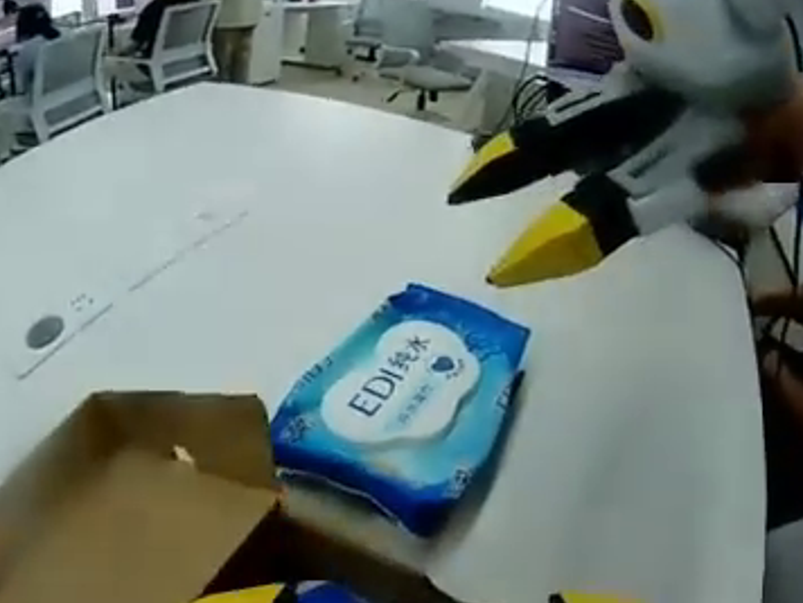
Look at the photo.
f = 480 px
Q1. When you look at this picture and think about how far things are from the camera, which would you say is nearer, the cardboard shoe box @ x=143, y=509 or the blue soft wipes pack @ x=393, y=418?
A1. The cardboard shoe box

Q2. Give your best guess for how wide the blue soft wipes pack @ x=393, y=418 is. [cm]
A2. 11.5 centimeters

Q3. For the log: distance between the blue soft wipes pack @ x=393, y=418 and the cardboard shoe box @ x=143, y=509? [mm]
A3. 141 millimeters

